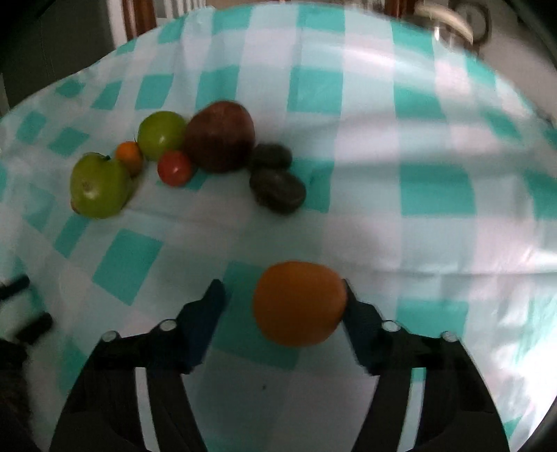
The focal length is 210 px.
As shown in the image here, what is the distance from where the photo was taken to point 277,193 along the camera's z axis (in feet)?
0.405

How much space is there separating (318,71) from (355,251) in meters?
0.161

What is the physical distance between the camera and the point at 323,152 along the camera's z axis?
0.156 metres

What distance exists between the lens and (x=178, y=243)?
0.127 meters

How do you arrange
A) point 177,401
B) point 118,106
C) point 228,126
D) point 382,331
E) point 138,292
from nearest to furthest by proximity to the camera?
point 177,401 < point 382,331 < point 138,292 < point 228,126 < point 118,106

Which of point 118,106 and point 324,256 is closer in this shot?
point 324,256

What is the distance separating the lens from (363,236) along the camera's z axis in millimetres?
123

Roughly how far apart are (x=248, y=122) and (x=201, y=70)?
4.29 inches

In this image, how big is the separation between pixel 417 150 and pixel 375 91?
7.1cm

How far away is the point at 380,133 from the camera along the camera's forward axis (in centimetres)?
13.9

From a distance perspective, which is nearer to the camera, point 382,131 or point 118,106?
point 382,131

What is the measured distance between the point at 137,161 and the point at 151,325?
0.154 m

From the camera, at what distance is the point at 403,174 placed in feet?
0.414

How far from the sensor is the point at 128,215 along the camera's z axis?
14.4cm

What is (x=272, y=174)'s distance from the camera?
131 mm

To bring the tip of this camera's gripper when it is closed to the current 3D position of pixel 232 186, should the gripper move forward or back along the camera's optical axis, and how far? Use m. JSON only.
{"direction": "forward", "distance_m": 0.028}

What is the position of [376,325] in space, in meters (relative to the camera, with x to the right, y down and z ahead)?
(0.039, 0.037, 0.071)

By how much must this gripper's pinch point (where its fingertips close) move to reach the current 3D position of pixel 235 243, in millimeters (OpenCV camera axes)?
(-25, -29, -3)

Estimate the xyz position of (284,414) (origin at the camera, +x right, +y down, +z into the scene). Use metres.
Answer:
(0.004, 0.083, 0.070)

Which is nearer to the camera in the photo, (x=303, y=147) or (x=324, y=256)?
(x=324, y=256)

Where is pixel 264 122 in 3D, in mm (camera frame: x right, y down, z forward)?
(-11, -98, 178)

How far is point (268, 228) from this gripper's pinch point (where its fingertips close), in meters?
0.039

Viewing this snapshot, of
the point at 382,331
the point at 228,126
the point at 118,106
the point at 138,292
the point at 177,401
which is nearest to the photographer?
the point at 177,401

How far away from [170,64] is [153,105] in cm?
5.5

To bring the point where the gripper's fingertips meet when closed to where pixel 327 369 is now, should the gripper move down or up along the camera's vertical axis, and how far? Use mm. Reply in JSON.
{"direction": "down", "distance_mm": 28}

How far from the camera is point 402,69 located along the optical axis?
13.6 centimetres

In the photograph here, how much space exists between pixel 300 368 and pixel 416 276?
82mm
